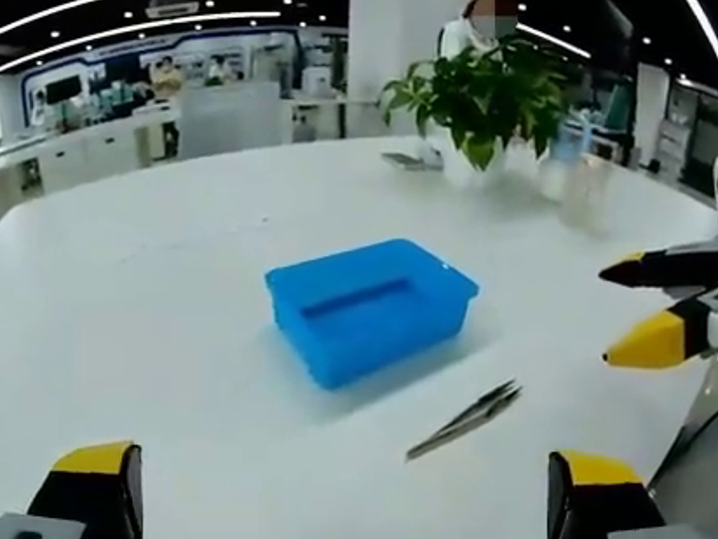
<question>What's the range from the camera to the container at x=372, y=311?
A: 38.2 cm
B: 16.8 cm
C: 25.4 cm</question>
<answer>A: 38.2 cm</answer>
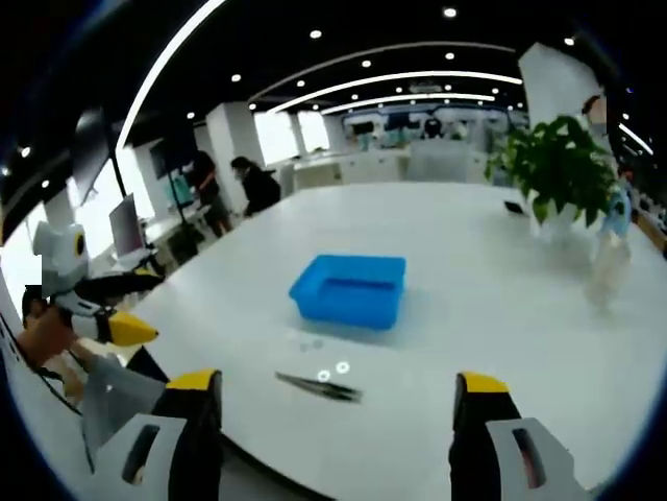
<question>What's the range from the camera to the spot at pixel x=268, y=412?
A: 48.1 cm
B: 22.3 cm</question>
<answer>B: 22.3 cm</answer>
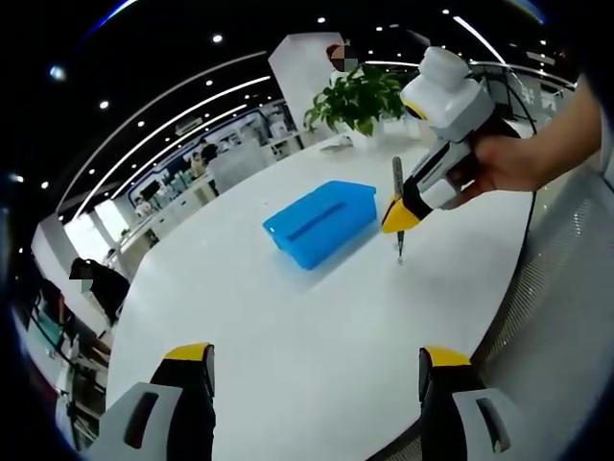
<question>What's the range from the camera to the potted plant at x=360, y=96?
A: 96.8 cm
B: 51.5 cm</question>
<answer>B: 51.5 cm</answer>
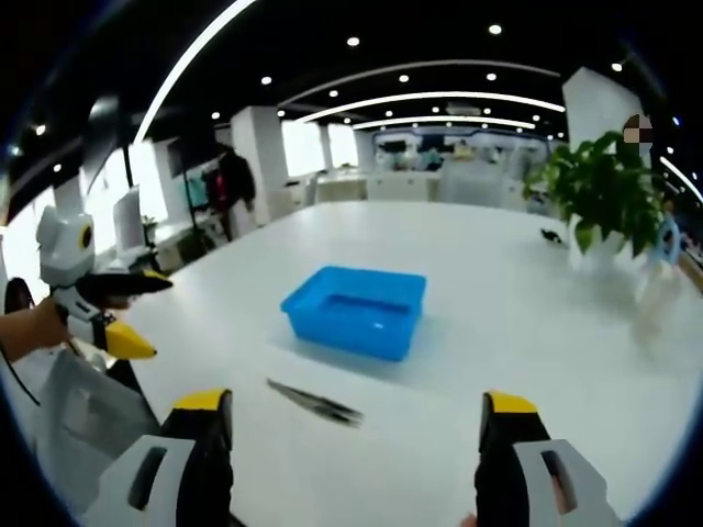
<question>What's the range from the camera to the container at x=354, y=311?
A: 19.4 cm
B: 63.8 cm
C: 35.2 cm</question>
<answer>C: 35.2 cm</answer>
